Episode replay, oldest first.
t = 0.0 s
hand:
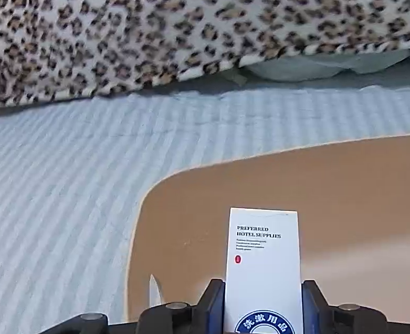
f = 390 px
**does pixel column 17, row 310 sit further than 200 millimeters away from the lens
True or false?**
true

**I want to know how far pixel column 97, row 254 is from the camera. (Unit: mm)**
363

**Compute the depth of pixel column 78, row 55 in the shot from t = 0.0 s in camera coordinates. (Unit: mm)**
627

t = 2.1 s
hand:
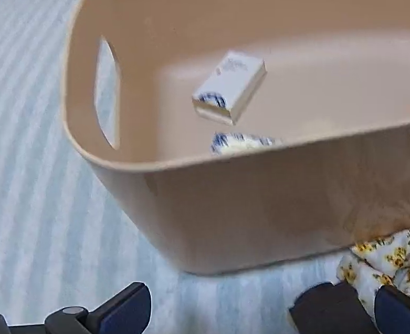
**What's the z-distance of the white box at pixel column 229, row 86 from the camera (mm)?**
279

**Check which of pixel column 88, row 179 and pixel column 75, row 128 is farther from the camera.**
pixel column 88, row 179

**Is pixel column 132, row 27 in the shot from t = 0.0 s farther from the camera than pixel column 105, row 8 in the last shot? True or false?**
true

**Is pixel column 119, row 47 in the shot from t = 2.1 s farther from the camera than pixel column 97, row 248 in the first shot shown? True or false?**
false

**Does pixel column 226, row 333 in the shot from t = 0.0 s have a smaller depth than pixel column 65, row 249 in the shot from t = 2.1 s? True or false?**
true

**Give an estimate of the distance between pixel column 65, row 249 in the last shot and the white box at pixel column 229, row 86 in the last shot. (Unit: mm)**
159

